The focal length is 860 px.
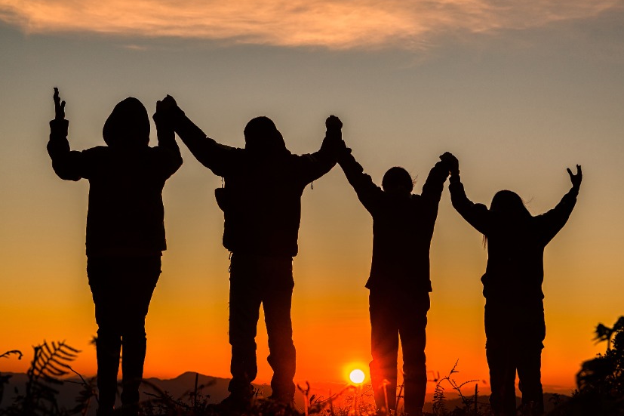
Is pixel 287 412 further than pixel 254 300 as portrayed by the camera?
No

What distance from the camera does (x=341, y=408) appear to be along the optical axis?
336 inches

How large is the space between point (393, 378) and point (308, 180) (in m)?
2.42

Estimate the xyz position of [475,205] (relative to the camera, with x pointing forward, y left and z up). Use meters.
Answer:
(10.79, -2.06, 0.03)

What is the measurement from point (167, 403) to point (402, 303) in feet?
23.4

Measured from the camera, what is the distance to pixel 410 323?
1003 cm

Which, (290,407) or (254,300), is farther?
(254,300)

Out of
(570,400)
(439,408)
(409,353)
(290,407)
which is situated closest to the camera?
(570,400)

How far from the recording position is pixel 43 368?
2.69 meters

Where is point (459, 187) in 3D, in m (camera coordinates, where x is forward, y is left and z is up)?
(10.99, -1.89, 0.26)

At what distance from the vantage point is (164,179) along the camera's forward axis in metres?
8.53

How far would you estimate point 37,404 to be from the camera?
279cm

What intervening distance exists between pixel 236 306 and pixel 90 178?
199 cm

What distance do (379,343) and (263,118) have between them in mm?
2965

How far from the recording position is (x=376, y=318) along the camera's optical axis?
399 inches

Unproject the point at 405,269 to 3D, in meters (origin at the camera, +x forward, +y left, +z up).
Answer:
(9.99, -1.09, -0.72)

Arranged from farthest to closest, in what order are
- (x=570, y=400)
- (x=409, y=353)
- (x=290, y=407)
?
1. (x=409, y=353)
2. (x=290, y=407)
3. (x=570, y=400)

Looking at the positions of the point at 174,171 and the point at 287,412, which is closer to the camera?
the point at 287,412

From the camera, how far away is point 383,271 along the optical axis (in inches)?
395

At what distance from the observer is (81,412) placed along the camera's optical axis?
2.91 m

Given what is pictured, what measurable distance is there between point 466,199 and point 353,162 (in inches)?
62.9

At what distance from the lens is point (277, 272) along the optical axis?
9.04m

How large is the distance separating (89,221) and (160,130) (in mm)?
1365
